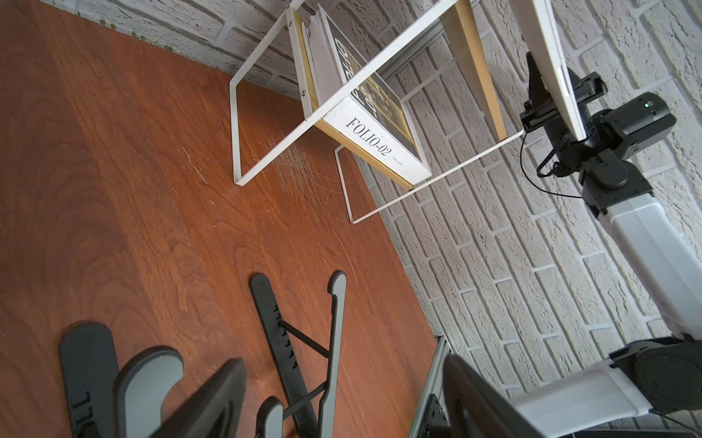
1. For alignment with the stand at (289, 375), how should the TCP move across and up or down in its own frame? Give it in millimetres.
Move the gripper 72 millimetres left and 213 millimetres down.
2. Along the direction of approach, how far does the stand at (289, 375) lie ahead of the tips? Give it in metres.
Estimated 0.14 metres.
